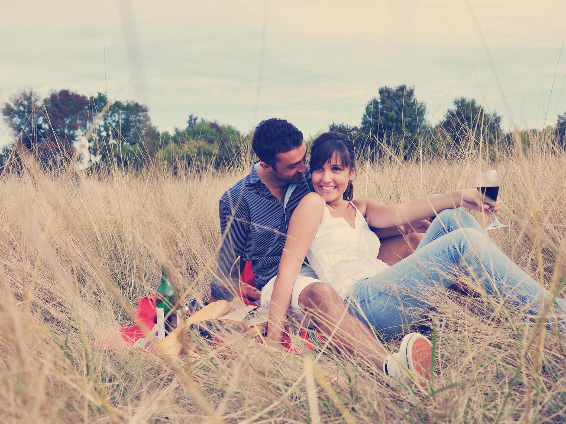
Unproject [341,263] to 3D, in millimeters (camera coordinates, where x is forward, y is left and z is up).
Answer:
(2290, -303, -263)

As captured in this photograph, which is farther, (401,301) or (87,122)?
(87,122)

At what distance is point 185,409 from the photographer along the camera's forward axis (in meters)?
1.51

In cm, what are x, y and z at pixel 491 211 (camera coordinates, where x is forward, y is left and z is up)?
(223, -105, 0)

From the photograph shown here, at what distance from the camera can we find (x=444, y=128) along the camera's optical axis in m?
4.81

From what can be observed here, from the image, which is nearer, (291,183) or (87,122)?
(291,183)

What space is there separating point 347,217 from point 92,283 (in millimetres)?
1677

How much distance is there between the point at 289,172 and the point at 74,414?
160cm

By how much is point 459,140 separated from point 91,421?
3.69m

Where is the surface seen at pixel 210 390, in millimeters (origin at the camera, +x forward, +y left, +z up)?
(1584, 256, -631)

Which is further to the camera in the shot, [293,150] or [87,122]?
[87,122]

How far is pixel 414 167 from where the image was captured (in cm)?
413

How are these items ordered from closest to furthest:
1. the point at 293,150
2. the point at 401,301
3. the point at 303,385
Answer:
the point at 303,385 → the point at 401,301 → the point at 293,150

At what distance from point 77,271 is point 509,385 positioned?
2604mm

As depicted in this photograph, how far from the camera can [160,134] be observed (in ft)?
14.2

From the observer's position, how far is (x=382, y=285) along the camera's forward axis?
2.03 metres

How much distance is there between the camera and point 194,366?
1.67 metres

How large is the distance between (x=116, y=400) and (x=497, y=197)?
1.90m

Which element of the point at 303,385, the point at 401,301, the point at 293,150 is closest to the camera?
the point at 303,385

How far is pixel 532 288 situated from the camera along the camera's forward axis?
5.71 ft

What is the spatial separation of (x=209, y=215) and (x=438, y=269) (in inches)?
87.8

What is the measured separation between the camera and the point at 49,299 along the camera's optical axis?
2624 millimetres

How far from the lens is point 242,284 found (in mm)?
2583
